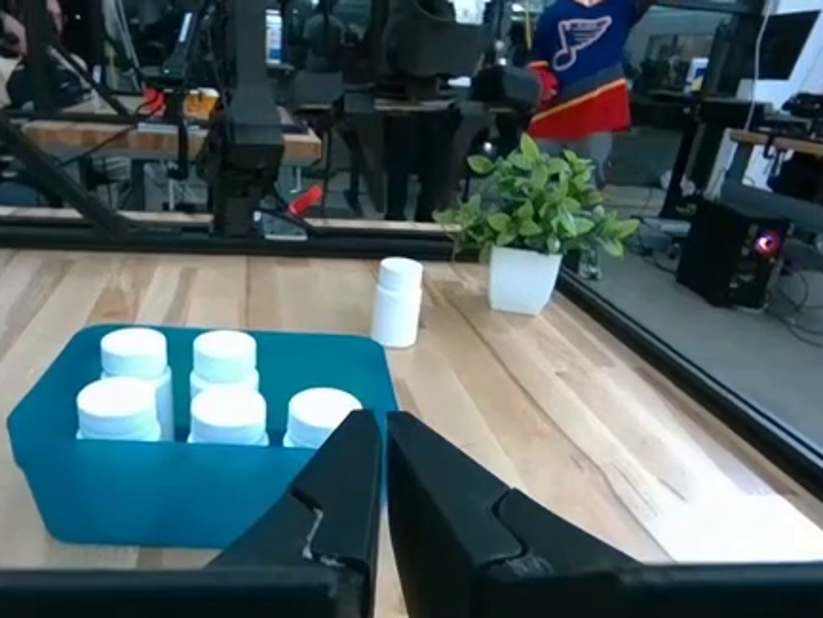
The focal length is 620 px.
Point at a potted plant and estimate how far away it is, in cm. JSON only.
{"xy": [535, 217], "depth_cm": 58.0}
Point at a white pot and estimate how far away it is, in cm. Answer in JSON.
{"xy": [521, 269], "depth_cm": 60.2}
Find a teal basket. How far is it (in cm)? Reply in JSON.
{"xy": [175, 493], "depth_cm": 28.3}
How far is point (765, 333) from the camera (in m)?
2.687
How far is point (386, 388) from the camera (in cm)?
33.9
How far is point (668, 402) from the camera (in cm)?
48.4
